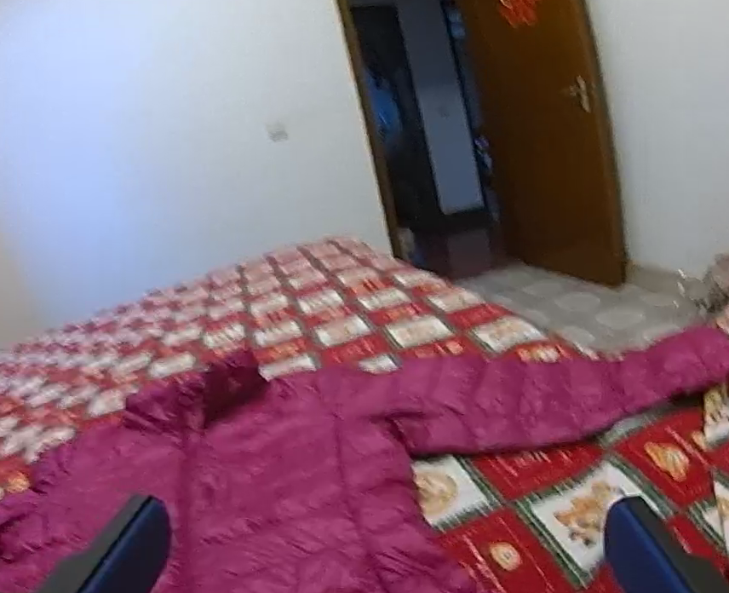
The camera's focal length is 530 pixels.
camera to the jacket @ (297, 588) distance pls
Use metres. No need to be exact. 0.3 meters
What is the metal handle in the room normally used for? It is used for opening and closing the door.
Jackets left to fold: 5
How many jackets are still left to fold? 5 jackets
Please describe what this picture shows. A magenta puffer jacket is spread out on a bed with a red and white checked cover, in a white-walled room with an open brown door.
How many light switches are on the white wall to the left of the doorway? There is one light switch on that wall.
Who's closer to the camera, the spot at (278, 514) or the spot at (192, 83)? The spot at (278, 514)
